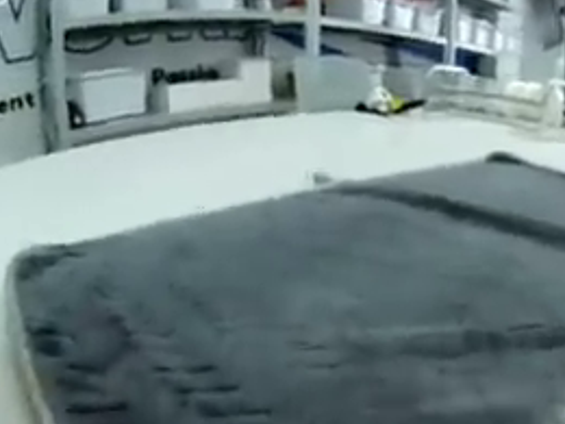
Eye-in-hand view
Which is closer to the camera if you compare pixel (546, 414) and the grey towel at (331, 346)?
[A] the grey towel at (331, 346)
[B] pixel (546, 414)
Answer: [B]
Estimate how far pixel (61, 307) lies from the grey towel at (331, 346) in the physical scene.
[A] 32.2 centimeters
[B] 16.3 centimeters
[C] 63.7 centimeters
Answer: [B]
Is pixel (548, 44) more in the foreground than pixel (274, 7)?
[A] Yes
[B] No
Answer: [A]
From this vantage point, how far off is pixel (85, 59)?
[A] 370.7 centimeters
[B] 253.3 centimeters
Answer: [B]
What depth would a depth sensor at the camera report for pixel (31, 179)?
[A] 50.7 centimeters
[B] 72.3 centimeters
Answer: [B]
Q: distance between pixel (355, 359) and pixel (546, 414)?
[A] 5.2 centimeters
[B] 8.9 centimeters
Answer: [B]
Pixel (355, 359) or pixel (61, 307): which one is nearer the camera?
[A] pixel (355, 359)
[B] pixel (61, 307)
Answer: [A]
